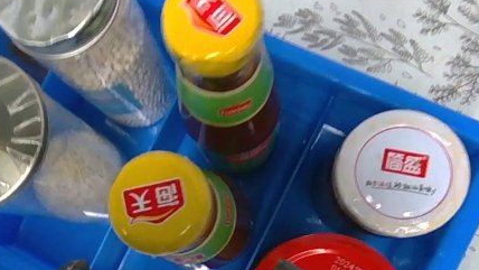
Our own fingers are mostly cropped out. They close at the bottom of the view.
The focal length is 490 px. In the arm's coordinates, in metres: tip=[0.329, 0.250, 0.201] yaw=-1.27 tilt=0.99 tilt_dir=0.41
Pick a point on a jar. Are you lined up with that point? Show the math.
Jar: at (180, 214)
Going straight down, the gripper lands at: (227, 262)
Error right in the image ≈ -0.001 m
Error up in the image ≈ 0.018 m
Image right, in the arm's axes = (cos(yaw), sin(yaw)) = (cos(-1.27), sin(-1.27)) = (0.296, -0.955)
Image up, in the arm's axes = (-sin(yaw), cos(yaw)) = (0.955, 0.296)
Move = error right · image right + error up · image up = -0.001 · (0.296, -0.955) + 0.018 · (0.955, 0.296) = (0.017, 0.006) m
Goal = tip + move = (0.329, 0.250) + (0.017, 0.006) = (0.346, 0.256) m
Length of the move = √(0.017² + 0.006²) = 0.018 m
Lined up (within 0.02 m)? 0.018 < 0.02, so yes
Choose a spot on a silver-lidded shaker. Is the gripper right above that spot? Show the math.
Silver-lidded shaker: at (65, 7)
Going straight down, the gripper lands at: (227, 262)
Error right in the image ≈ -0.054 m
Error up in the image ≈ 0.109 m
Image right, in the arm's axes = (cos(yaw), sin(yaw)) = (cos(-1.27), sin(-1.27)) = (0.296, -0.955)
Image up, in the arm's axes = (-sin(yaw), cos(yaw)) = (0.955, 0.296)
Move = error right · image right + error up · image up = -0.054 · (0.296, -0.955) + 0.109 · (0.955, 0.296) = (0.088, 0.084) m
Goal = tip + move = (0.329, 0.250) + (0.088, 0.084) = (0.417, 0.334) m
Length of the move = √(0.088² + 0.084²) = 0.122 m
Lined up (within 0.02 m)? 0.122 ≥ 0.02, so no
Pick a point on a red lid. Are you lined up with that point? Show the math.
Red lid: at (335, 258)
Going straight down, the gripper lands at: (227, 262)
Error right in the image ≈ 0.054 m
Error up in the image ≈ 0.003 m
Image right, in the arm's axes = (cos(yaw), sin(yaw)) = (cos(-1.27), sin(-1.27)) = (0.296, -0.955)
Image up, in the arm's axes = (-sin(yaw), cos(yaw)) = (0.955, 0.296)
Move = error right · image right + error up · image up = 0.054 · (0.296, -0.955) + 0.003 · (0.955, 0.296) = (0.019, -0.051) m
Goal = tip + move = (0.329, 0.250) + (0.019, -0.051) = (0.348, 0.199) m
Length of the move = √(0.019² + (-0.051)²) = 0.054 m
Lined up (within 0.02 m)? 0.054 ≥ 0.02, so no
